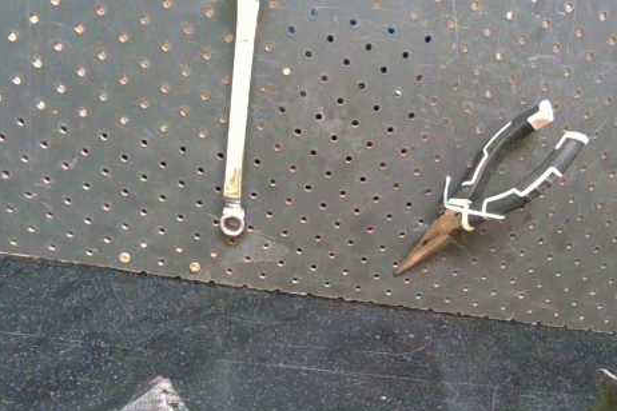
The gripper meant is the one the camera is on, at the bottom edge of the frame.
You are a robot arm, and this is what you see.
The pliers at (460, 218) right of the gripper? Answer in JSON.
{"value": true}
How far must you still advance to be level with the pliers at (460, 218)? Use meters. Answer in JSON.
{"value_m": 0.230}
